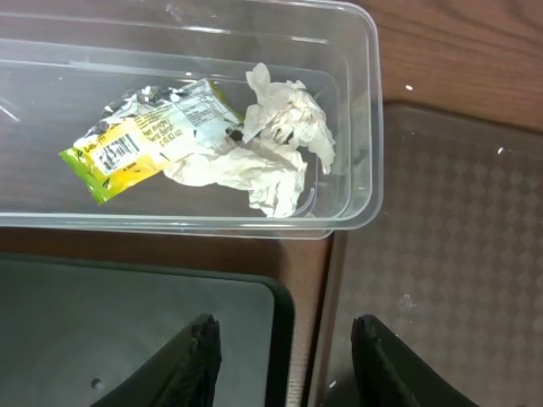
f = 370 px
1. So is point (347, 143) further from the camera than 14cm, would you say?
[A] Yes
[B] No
[A] Yes
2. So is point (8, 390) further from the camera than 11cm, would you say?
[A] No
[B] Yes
[B] Yes
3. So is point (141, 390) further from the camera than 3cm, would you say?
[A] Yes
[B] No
[A] Yes
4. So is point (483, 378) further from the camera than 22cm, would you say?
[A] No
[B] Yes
[B] Yes
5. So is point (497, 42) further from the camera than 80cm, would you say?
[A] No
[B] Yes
[A] No
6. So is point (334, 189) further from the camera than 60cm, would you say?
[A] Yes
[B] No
[B] No
